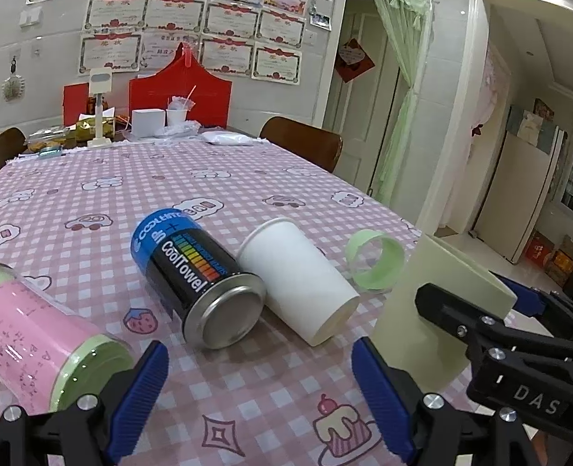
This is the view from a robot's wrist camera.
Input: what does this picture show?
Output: a black gripper reaching over a cloth-covered table with several cylindrical containers on it, in a room with chairs and a doorway.
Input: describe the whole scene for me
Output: several cylindrical containers and a small green ring sit on a checked tablecloth with a floral pattern, with black gripper fingers in the foreground. further back there are chairs, a few items at the far end of the table and printed sheets on the wall. a doorway on the right opens into another area.
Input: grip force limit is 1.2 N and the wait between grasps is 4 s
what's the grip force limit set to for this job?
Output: the grip force limit is 1.2 N.
Input: In this image, which is closer: the blue-black CoolTowel can near 196,277 or point 490,147? Tell me briefly.
Output: Closer: the blue-black CoolTowel can near 196,277
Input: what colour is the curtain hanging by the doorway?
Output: light green
Input: Estimate the distance from the camera to the white paper cup near 298,282. Tell me briefly.
Output: Roughly 20.1 cm.
